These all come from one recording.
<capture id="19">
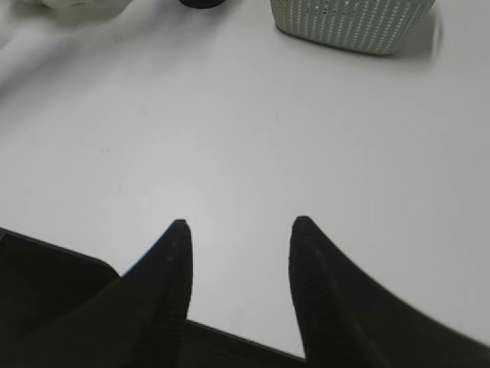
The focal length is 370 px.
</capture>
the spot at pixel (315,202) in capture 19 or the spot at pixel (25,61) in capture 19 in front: The spot at pixel (315,202) in capture 19.
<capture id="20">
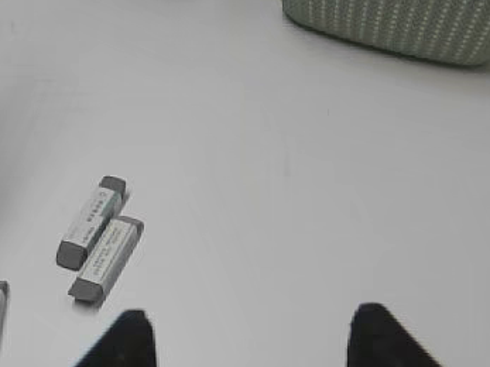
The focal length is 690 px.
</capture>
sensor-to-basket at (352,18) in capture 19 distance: 16.6 inches.
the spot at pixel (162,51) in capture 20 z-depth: 19.5 inches.
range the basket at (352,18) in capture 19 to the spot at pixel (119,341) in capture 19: 17.1 inches.
